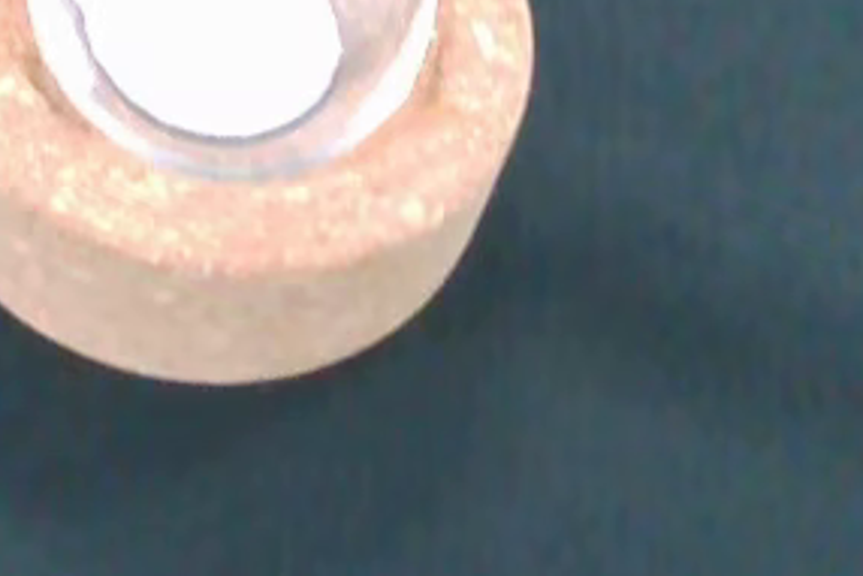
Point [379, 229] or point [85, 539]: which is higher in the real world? point [379, 229]
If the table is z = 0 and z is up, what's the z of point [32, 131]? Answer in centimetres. 2.9 cm
